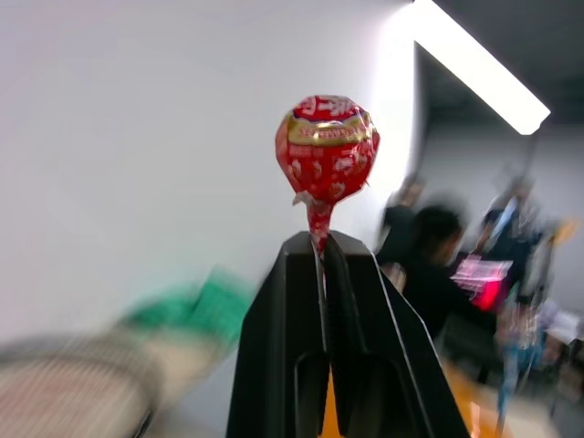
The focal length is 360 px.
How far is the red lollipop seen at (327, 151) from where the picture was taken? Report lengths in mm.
85 millimetres

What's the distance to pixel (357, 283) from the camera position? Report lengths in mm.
70 millimetres

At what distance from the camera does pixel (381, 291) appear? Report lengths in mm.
69 millimetres

